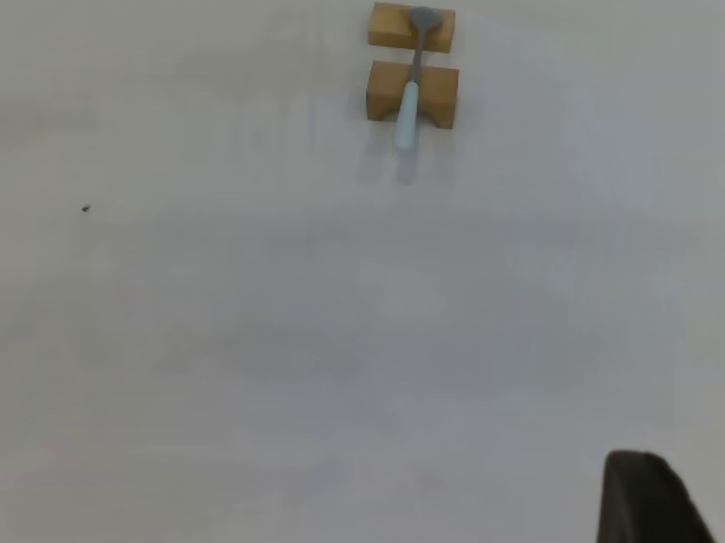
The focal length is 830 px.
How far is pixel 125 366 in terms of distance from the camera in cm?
50.3

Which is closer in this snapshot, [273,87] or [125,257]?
[125,257]

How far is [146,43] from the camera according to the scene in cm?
63.1

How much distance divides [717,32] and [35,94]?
1.648 ft

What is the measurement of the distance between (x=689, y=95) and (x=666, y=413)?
24.6 centimetres

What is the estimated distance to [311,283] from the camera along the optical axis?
529 mm

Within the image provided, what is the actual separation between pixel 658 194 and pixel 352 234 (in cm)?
20.6

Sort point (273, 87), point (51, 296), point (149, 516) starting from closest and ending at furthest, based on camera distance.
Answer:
point (149, 516) < point (51, 296) < point (273, 87)

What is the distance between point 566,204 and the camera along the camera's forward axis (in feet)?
1.825

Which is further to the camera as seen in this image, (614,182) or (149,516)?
(614,182)

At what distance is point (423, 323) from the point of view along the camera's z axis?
1.687 ft

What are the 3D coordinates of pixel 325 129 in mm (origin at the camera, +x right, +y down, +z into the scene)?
(-26, -100, 590)

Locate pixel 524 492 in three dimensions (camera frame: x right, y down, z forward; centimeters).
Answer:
(9.0, 12.3, 46.2)

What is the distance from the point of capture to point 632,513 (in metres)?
0.101

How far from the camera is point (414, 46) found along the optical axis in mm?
627

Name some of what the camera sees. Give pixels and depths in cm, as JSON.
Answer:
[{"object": "spoon", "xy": [410, 81], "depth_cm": 57.5}]

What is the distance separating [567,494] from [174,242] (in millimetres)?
287

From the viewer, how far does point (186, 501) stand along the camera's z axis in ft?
1.517
